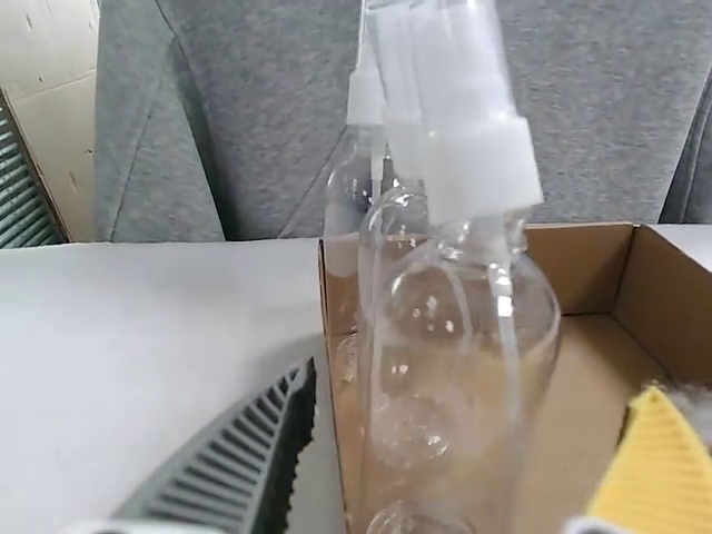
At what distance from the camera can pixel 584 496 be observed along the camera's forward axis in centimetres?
17.6

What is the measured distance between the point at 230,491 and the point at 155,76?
0.291 meters

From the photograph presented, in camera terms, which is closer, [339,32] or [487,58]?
[487,58]

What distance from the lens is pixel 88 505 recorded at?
0.577 ft

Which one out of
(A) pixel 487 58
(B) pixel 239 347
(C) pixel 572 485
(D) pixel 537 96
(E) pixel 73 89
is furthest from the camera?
(E) pixel 73 89

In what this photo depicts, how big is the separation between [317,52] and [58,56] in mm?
846

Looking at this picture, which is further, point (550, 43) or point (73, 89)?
point (73, 89)

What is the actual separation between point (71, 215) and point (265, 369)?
952 mm

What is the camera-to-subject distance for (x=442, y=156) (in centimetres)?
10.1

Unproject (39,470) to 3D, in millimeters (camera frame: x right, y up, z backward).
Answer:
(-119, -76, -189)

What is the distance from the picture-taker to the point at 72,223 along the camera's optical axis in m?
1.017

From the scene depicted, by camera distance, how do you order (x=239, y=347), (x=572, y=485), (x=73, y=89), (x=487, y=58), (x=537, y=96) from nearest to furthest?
1. (x=487, y=58)
2. (x=572, y=485)
3. (x=239, y=347)
4. (x=537, y=96)
5. (x=73, y=89)

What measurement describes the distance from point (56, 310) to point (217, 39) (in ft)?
0.593

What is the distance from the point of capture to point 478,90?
0.096 meters

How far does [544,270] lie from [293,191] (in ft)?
0.562

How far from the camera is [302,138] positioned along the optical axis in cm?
32.0

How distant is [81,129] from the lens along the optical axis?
1014 mm

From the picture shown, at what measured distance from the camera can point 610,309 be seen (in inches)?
10.40

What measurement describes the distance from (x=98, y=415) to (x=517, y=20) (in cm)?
29.3

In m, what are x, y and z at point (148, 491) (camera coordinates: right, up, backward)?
(-0.033, -0.035, -0.080)

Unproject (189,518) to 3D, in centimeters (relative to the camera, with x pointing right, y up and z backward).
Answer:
(-2.5, -3.8, -7.6)

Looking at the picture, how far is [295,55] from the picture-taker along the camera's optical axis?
0.292 m
